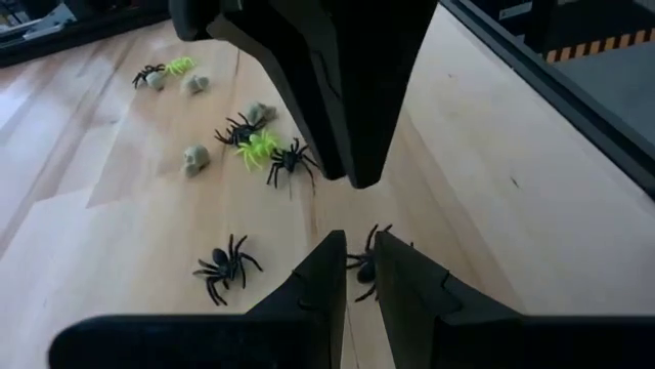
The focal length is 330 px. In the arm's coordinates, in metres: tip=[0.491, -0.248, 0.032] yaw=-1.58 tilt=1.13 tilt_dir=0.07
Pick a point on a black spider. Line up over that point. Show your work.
Black spider: pixel (221, 272)
Where the gripper would land: (369, 288)
Offset right in the picture ≈ -0.064 m
Offset up in the picture ≈ 0.012 m
Picture right, in the arm's axes = (cos(yaw), sin(yaw)) = (cos(-1.58), sin(-1.58)) = (-0.009, -1.000)
Picture up, in the arm's axes = (-sin(yaw), cos(yaw)) = (1.000, -0.009)
Move = offset right × picture right + offset up × picture up = -0.064 × (-0.009, -1.000) + 0.012 × (1.000, -0.009) = (0.013, 0.064) m
Goal = tip + move = (0.491, -0.248) + (0.013, 0.064) = (0.504, -0.184) m
Length of the move = √(0.013² + 0.064²) = 0.065 m
Lined up already (within 0.02 m)? 0.065 ≥ 0.02, so no
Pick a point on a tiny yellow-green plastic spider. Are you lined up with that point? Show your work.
Tiny yellow-green plastic spider: pixel (182, 65)
Where the gripper would land: (369, 288)
Offset right in the picture ≈ -0.148 m
Offset up in the picture ≈ 0.221 m
Picture right, in the arm's axes = (cos(yaw), sin(yaw)) = (cos(-1.58), sin(-1.58)) = (-0.009, -1.000)
Picture up, in the arm's axes = (-sin(yaw), cos(yaw)) = (1.000, -0.009)
Move = offset right × picture right + offset up × picture up = -0.148 × (-0.009, -1.000) + 0.221 × (1.000, -0.009) = (0.222, 0.146) m
Goal = tip + move = (0.491, -0.248) + (0.222, 0.146) = (0.713, -0.102) m
Length of the move = √(0.222² + 0.146²) = 0.266 m
Lined up (within 0.02 m)? 0.266 ≥ 0.02, so no
